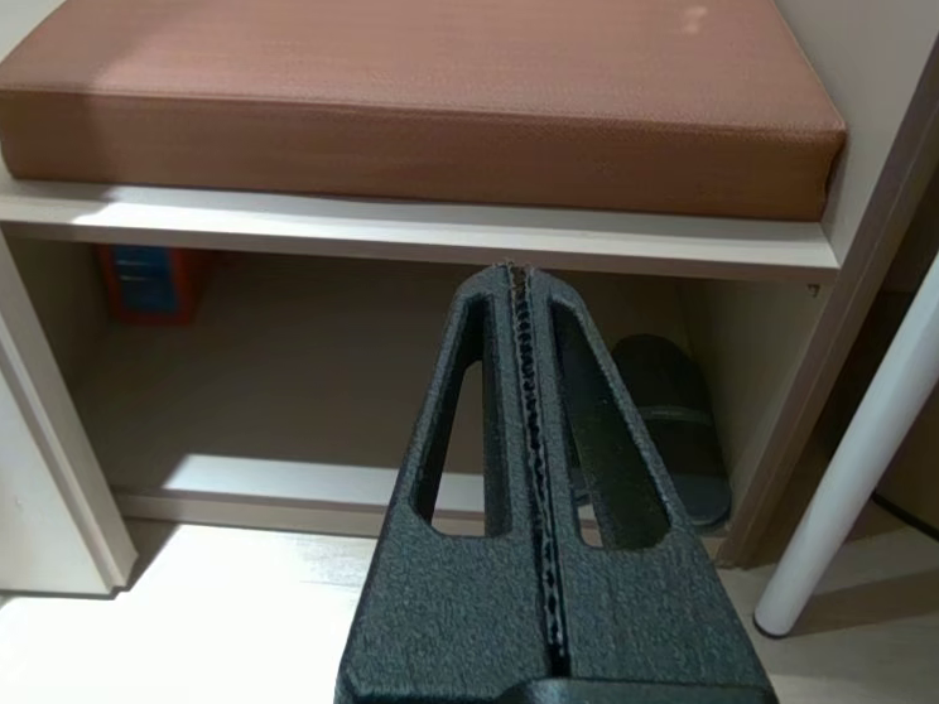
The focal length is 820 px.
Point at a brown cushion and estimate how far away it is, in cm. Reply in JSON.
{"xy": [563, 70], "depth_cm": 65.4}
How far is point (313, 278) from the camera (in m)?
1.145
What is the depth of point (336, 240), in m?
0.647
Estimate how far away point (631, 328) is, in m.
1.068
